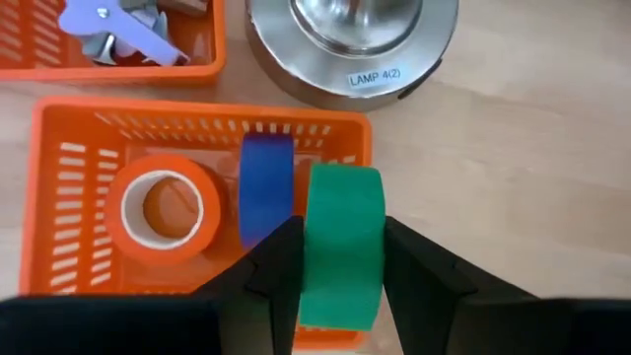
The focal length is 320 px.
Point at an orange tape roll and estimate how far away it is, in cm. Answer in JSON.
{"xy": [159, 249], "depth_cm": 17.1}
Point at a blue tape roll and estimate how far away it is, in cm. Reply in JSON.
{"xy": [266, 176], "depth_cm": 14.6}
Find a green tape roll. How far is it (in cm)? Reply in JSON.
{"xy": [340, 299], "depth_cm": 9.1}
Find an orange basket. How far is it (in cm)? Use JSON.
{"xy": [42, 57], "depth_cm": 17.7}
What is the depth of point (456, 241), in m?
0.223
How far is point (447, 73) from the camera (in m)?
0.226
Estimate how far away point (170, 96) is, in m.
0.201
